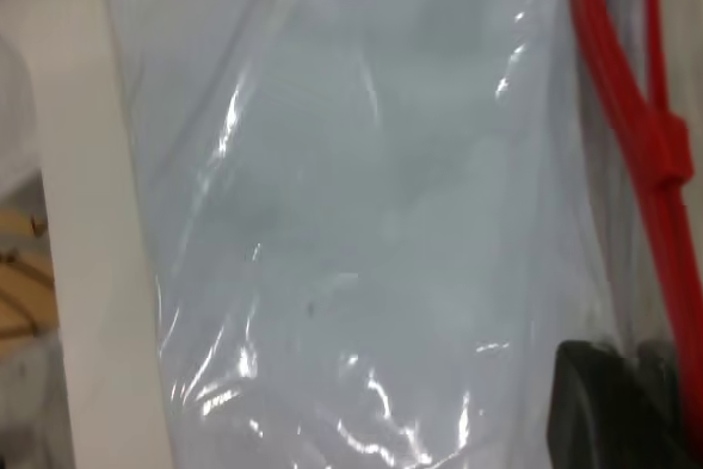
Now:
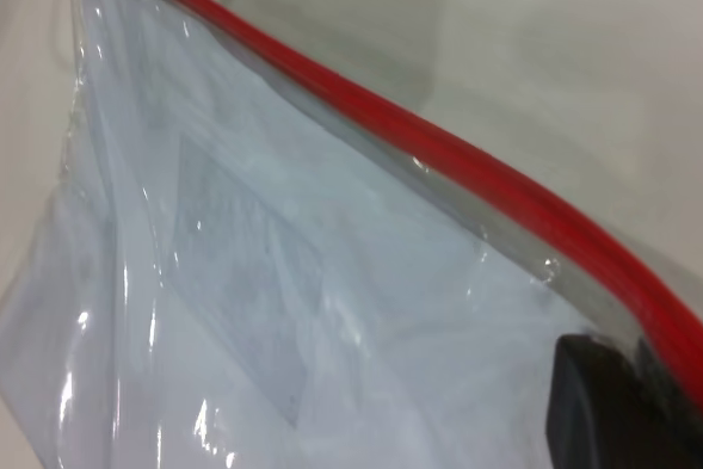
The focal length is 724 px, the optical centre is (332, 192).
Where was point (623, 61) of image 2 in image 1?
out of view
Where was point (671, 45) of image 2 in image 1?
out of view
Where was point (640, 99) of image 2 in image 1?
out of view
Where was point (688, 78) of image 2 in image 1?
out of view
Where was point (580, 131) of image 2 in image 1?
out of view
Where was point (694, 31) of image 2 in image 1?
out of view
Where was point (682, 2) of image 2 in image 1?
out of view
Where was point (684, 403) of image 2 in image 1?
on the gripper
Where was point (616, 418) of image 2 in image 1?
on the gripper
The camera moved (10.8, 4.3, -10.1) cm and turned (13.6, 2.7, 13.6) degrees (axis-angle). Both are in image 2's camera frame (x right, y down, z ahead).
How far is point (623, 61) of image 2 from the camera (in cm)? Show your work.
Match in image 1: out of view, so can't triangulate
Depth ≈ 22.2 cm
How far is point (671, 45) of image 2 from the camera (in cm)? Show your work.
Match in image 1: out of view, so can't triangulate
Depth ≈ 21.5 cm
